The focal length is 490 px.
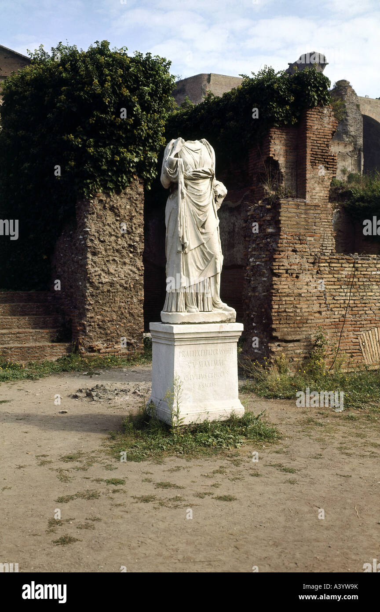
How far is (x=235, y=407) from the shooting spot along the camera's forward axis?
594 centimetres

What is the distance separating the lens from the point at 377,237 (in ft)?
61.9

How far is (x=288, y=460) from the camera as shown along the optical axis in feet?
16.9

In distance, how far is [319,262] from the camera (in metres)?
9.26

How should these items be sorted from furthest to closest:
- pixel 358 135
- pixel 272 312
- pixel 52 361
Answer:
pixel 358 135
pixel 52 361
pixel 272 312

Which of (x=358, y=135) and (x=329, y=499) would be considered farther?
(x=358, y=135)

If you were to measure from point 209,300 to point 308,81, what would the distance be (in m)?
9.48

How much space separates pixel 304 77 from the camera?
13.1m

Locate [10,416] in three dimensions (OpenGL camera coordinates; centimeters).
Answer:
(-248, -152, -682)

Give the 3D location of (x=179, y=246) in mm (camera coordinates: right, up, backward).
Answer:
(-130, 715, -5973)

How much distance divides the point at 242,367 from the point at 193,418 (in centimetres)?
408

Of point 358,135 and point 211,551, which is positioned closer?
point 211,551

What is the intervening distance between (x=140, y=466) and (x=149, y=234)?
12.9 meters

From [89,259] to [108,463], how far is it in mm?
6993

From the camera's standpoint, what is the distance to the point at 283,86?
13.0m

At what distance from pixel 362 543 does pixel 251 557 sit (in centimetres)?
82

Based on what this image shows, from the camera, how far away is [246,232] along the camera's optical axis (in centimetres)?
961

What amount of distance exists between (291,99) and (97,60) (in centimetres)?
510

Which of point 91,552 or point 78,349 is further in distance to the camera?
point 78,349

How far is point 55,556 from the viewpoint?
3.15 meters

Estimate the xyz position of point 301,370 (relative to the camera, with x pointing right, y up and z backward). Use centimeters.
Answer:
(202, -118, -896)

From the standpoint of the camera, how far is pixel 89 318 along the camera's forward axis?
11.3 metres

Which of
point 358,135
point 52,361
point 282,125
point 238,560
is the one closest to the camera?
point 238,560
